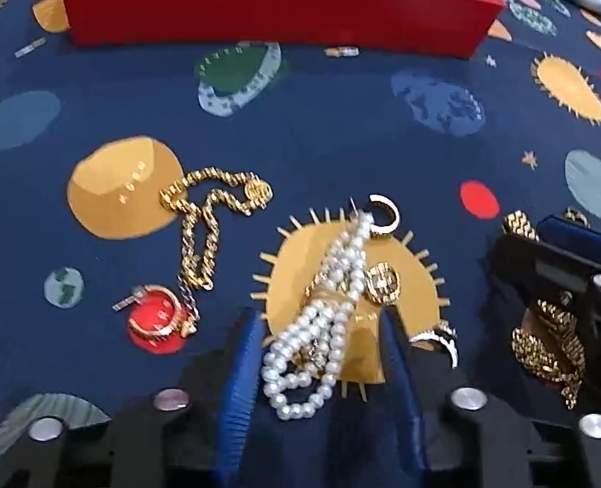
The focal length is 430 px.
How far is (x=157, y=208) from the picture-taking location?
0.148 meters

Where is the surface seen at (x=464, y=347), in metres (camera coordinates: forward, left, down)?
(0.139, -0.056, 0.037)

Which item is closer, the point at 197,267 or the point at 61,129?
the point at 197,267

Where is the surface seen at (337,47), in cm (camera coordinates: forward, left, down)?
(21.8, -2.0, -10.7)

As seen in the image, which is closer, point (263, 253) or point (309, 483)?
point (309, 483)

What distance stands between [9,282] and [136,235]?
0.050 metres

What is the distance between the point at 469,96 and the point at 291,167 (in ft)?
0.387

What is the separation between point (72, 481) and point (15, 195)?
0.120 meters

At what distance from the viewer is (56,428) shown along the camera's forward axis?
0.222ft

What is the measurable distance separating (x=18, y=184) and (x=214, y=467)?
136 mm

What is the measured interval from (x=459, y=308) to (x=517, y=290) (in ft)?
0.098

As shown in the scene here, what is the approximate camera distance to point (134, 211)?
0.146 meters

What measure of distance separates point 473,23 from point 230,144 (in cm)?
15.9

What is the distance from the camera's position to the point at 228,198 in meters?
0.154

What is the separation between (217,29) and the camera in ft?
0.648

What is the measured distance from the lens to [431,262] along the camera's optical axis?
155 millimetres

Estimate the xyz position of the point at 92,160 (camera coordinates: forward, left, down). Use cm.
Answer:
(15.4, 8.2, -3.1)

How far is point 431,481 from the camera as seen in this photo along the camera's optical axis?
0.066 m

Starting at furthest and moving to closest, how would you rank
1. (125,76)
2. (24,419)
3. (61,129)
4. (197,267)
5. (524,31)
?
1. (524,31)
2. (125,76)
3. (61,129)
4. (197,267)
5. (24,419)

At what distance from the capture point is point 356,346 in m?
0.134

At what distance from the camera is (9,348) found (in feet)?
0.363

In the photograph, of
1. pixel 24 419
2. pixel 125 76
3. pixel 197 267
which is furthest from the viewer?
pixel 125 76

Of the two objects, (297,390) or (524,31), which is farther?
(524,31)
